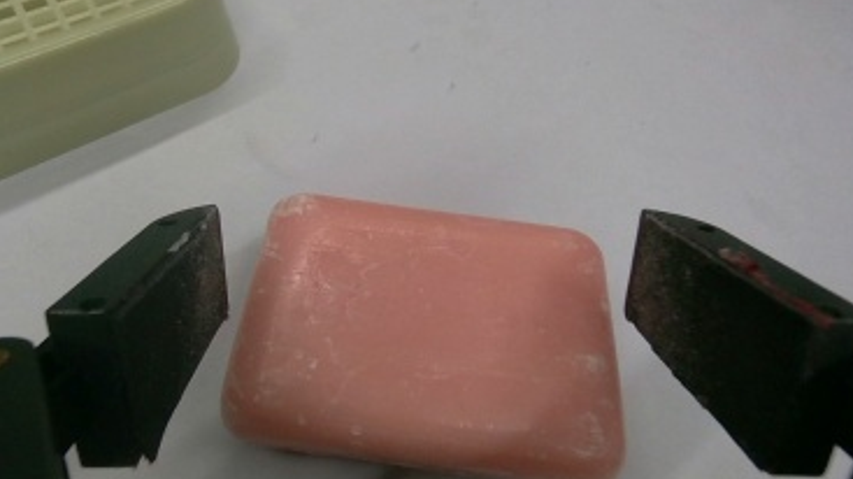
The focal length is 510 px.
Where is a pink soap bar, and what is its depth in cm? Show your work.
Location: (421, 359)
Opposite edges: (245, 316), (614, 364)
Span in pixels = sqrt((614 - 245)**2 + (364 - 316)**2) = 372 px
True span ~ 6.5 cm
Depth = focal length * true span / span in pixels = 510 * 6.5 / 372 = 8.9 cm
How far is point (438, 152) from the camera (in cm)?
15.9
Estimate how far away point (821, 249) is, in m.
0.148
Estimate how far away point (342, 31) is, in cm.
18.6
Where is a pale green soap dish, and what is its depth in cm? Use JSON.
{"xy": [49, 75], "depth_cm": 13.3}
